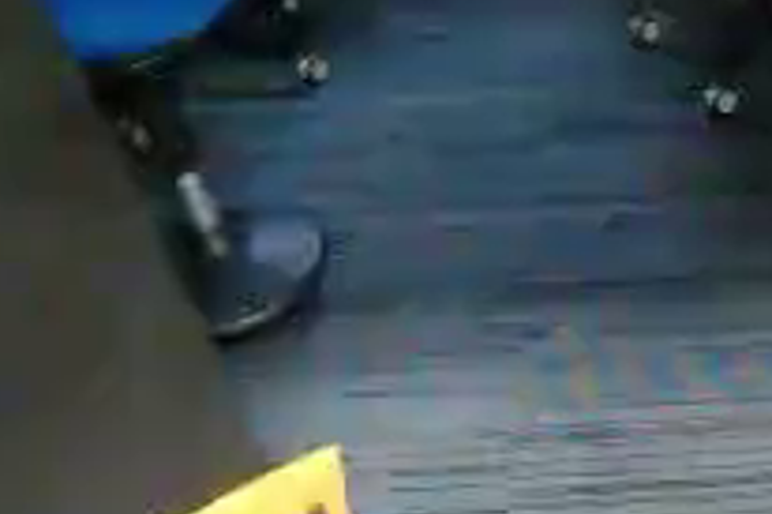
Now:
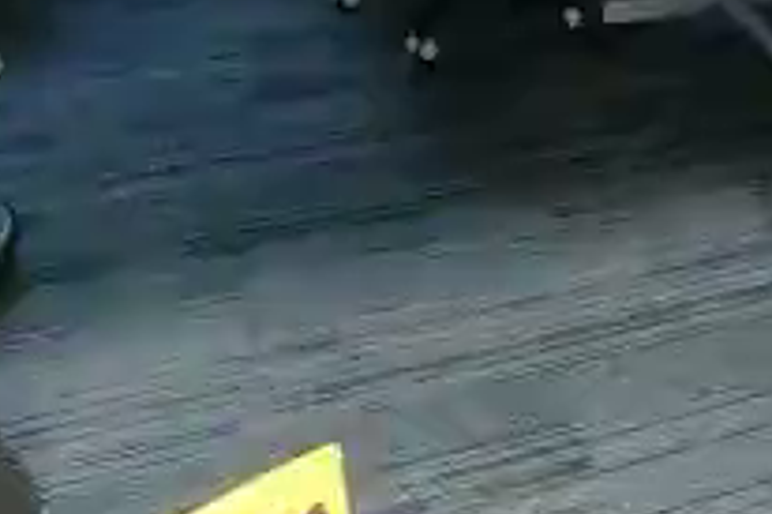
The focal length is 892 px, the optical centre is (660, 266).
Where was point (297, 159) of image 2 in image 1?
[585, 210]
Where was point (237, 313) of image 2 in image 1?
[513, 379]
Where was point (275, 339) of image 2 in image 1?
[548, 418]
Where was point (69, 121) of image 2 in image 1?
[376, 138]
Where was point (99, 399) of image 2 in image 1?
[374, 454]
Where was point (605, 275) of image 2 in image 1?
out of view
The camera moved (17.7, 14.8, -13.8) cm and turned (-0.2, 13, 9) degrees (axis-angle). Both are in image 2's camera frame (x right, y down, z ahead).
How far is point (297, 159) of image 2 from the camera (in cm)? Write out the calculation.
In image 1: (585, 210)
Lens distortion: small
Without the rotation = (585, 210) rotated by (0.2, -13, -9) degrees = (366, 234)
Disparity in y = 234 - 159 = 75 px
Pixels from centre = 234 - 266 = -32 px
Depth = (focal length · move down - pixels from centre · move ahead) / disparity = (892 · 14.8 - (-32) · (-13.8)) / 75 = (13201.6 - 441.6) / 75 = 12760 / 75 = 170.1 cm
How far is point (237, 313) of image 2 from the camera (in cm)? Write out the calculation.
In image 1: (513, 379)
Lens distortion: small
Without the rotation = (513, 379) rotated by (0.2, -13, -9) degrees = (315, 423)
Disparity in y = 423 - 313 = 110 px
Pixels from centre = 423 - 266 = 157 px
Depth = (focal length · move down - pixels from centre · move ahead) / disparity = (892 · 14.8 - 157 · (-13.8)) / 110 = (13201.6 - (-2166.6)) / 110 = 15368.2 / 110 = 139.7 cm
